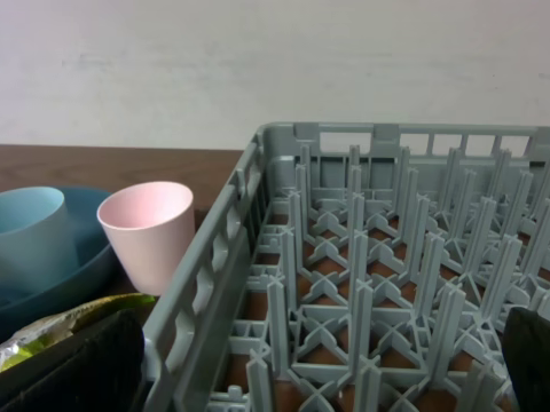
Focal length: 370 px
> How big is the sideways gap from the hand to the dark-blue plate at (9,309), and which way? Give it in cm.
21.6 to the left
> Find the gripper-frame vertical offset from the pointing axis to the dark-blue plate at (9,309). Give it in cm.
10.4 down
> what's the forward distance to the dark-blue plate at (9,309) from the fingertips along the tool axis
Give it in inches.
5.2
